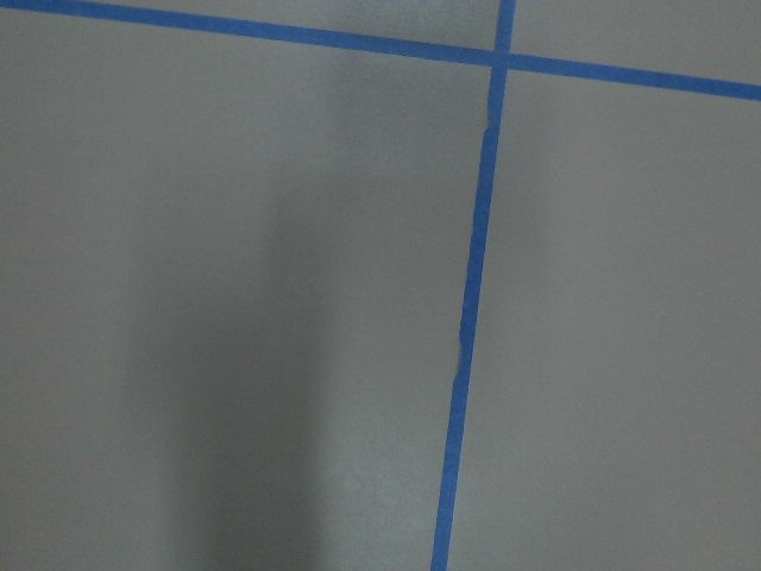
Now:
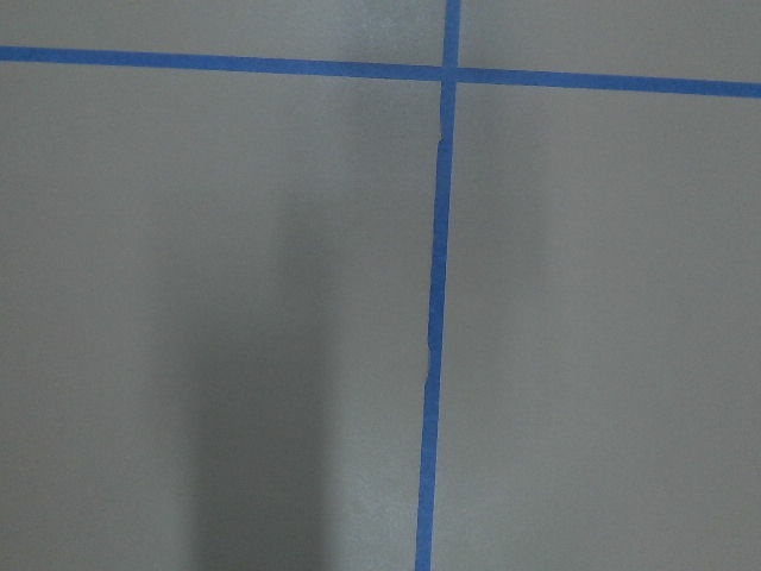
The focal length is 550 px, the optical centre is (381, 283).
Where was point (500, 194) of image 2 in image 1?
[544, 190]
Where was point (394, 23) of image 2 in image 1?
[446, 0]
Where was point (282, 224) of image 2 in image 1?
[315, 206]
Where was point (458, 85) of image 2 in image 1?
[509, 72]
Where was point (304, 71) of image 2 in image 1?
[348, 46]
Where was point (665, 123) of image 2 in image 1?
[717, 127]
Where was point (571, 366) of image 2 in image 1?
[603, 372]
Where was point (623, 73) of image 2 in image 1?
[679, 72]
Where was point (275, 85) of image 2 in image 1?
[316, 57]
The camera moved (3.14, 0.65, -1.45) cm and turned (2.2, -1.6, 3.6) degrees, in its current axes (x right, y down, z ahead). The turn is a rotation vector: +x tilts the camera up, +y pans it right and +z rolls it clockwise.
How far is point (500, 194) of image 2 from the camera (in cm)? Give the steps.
Same point in image 1: (544, 190)
Lens distortion: small
Without the rotation = (544, 190) rotated by (-2.2, 1.6, -3.6) degrees = (554, 200)
Disparity in x = 554 - 500 = 54 px
Pixels from centre = 554 - 381 = 173 px
Depth = (focal length * move right - pixels from centre * move ahead) / disparity = (550 * 3.14 - 173 * (-1.45)) / 54 = (1727 - (-250.85)) / 54 = 1977.85 / 54 = 36.6 cm
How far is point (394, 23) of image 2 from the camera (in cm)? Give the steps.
Same point in image 1: (446, 0)
Lens distortion: small
Without the rotation = (446, 0) rotated by (-2.2, 1.6, -3.6) degrees = (443, 21)
Disparity in x = 443 - 394 = 49 px
Pixels from centre = 443 - 381 = 62 px
Depth = (focal length * move right - pixels from centre * move ahead) / disparity = (550 * 3.14 - 62 * (-1.45)) / 49 = (1727 - (-89.9)) / 49 = 1816.9 / 49 = 37.1 cm
